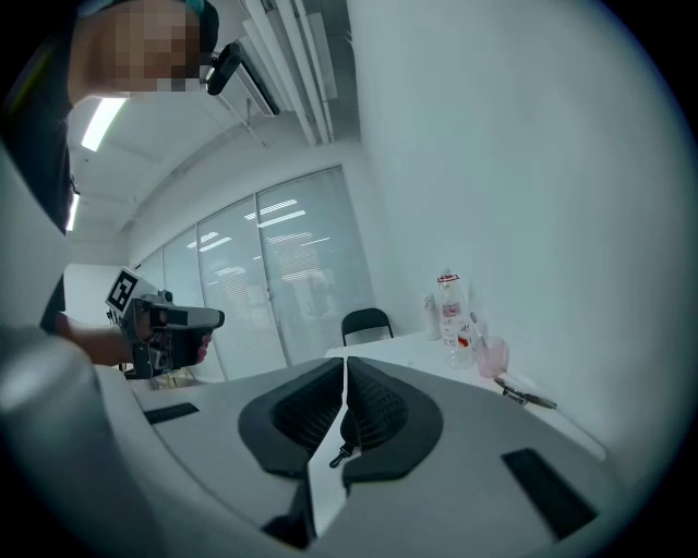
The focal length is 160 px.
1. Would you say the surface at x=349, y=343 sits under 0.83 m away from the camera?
no
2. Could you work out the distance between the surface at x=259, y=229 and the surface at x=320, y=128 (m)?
1.34 m
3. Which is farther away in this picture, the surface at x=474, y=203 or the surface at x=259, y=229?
the surface at x=259, y=229
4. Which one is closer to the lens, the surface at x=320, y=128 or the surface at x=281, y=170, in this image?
the surface at x=320, y=128
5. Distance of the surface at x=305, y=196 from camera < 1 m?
no
